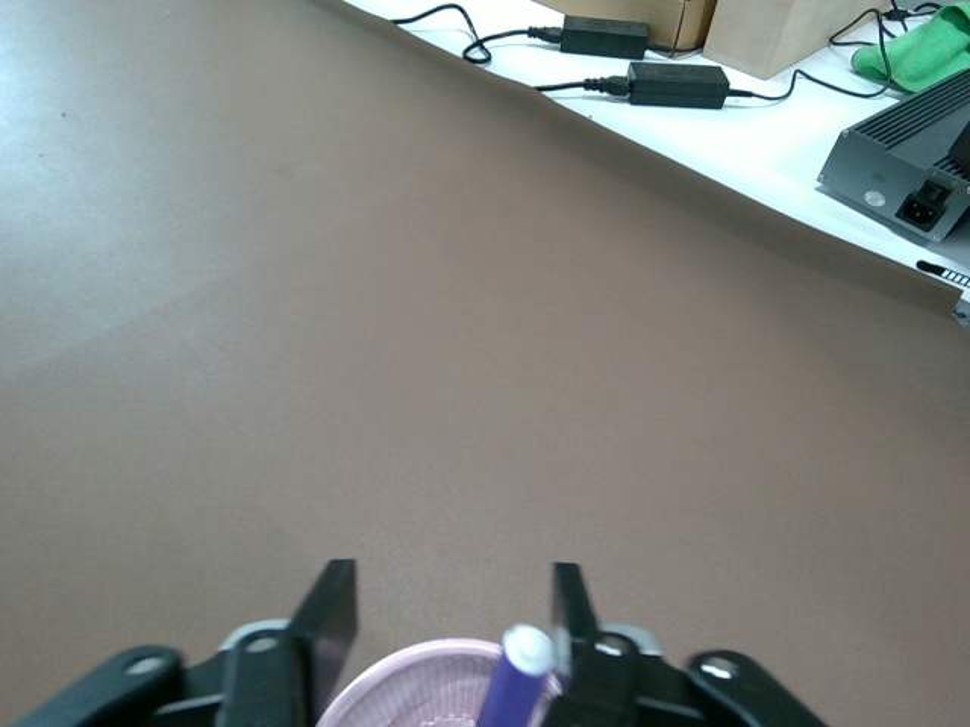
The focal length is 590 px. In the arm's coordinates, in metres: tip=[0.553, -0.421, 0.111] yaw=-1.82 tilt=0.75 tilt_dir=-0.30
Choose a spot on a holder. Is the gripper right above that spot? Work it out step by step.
Holder: pixel (417, 685)
Going straight down, the gripper lands at: (457, 667)
Offset right in the picture: about -0.016 m
Offset up in the picture: about -0.006 m
Picture right, in the arm's axes = (cos(yaw), sin(yaw)) = (cos(-1.82), sin(-1.82)) = (-0.247, -0.969)
Picture up, in the arm's axes = (-sin(yaw), cos(yaw)) = (0.969, -0.247)
Move = offset right * picture right + offset up * picture up = -0.016 * (-0.247, -0.969) + (-0.006) * (0.969, -0.247) = (-0.002, 0.017) m
Target = tip + move = (0.553, -0.421) + (-0.002, 0.017) = (0.551, -0.404) m
Length of the move = sqrt((-0.002)^2 + 0.017^2) = 0.017 m
Lined up (within 0.02 m)? 0.017 < 0.02, so yes
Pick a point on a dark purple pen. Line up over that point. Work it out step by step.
Dark purple pen: pixel (519, 679)
Going straight down, the gripper lands at: (457, 667)
Offset right in the picture: about 0.017 m
Offset up in the picture: about -0.023 m
Picture right, in the arm's axes = (cos(yaw), sin(yaw)) = (cos(-1.82), sin(-1.82)) = (-0.247, -0.969)
Picture up, in the arm's axes = (-sin(yaw), cos(yaw)) = (0.969, -0.247)
Move = offset right * picture right + offset up * picture up = 0.017 * (-0.247, -0.969) + (-0.023) * (0.969, -0.247) = (-0.026, -0.011) m
Target = tip + move = (0.553, -0.421) + (-0.026, -0.011) = (0.527, -0.432) m
Length of the move = sqrt((-0.026)^2 + (-0.011)^2) = 0.028 m
Lined up before the move (within 0.02 m)? 0.028 >= 0.02, so no
